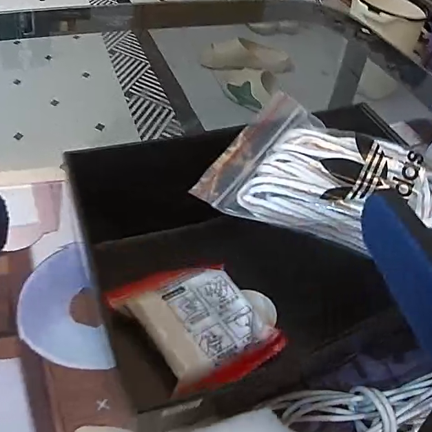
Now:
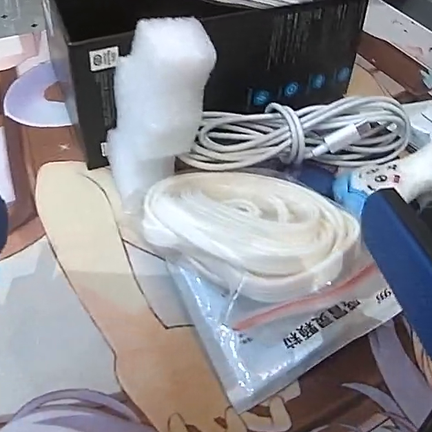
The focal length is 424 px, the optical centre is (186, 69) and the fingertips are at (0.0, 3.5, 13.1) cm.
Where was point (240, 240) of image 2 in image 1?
out of view
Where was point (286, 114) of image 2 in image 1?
[377, 402]
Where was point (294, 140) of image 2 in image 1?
out of view
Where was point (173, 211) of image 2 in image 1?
out of view
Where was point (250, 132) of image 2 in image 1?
[334, 418]
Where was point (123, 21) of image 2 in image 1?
[169, 217]
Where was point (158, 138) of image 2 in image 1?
out of view
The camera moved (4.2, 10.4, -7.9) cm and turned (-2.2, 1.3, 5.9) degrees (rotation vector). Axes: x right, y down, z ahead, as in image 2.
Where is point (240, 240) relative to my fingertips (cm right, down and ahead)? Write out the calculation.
In image 1: out of view, so can't triangulate
Depth by eye ≈ 12.7 cm
Right of the camera ≈ 1.7 cm
Down from the camera ≈ 5.5 cm
From the fingertips = (right, down, depth) - fingertips = (1.7, 5.5, 12.7) - (0.0, 3.5, 13.1) = (1.7, 2.0, -0.4) cm
Is that point where the fingertips would close? no
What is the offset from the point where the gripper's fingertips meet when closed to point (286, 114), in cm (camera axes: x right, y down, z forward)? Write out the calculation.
In image 1: (377, 402)
Lens distortion: too large to triangulate
Depth by eye ≈ 20.2 cm
Right of the camera = (x - centre x) * depth / focal length = (286 - 186) * 20.2 / 424 = 4.8 cm
Down from the camera = (y - centre y) * depth / focal length = (114 - 69) * 20.2 / 424 = 2.1 cm
From the fingertips = (right, down, depth) - fingertips = (4.8, 2.1, 20.2) - (0.0, 3.5, 13.1) = (4.8, -1.4, 7.1) cm
Is that point where the fingertips would close? no
